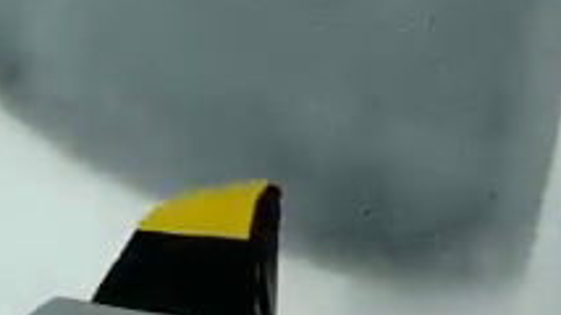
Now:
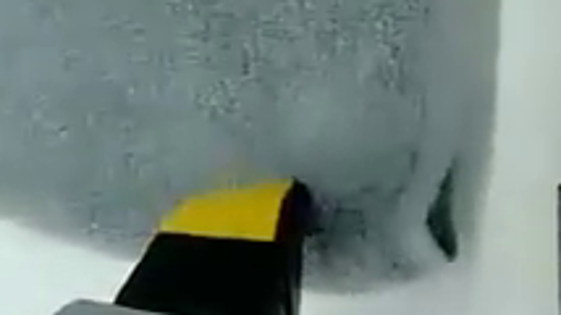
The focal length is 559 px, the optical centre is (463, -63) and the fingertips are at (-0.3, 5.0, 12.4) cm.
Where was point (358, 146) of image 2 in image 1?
[440, 169]
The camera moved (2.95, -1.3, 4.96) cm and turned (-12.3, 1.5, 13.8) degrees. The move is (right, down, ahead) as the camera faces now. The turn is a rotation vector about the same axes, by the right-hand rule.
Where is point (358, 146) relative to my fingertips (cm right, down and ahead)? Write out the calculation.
Same point in image 1: (440, 169)
Lens distortion: too large to triangulate
Estimated depth ≈ 11.7 cm
Right of the camera ≈ -2.3 cm
Down from the camera ≈ 4.7 cm
From the fingertips = (right, down, depth) − fingertips = (-2.3, 4.7, 11.7) − (-0.3, 5.0, 12.4) = (-2.0, -0.3, -0.7) cm
Between the fingers? maybe
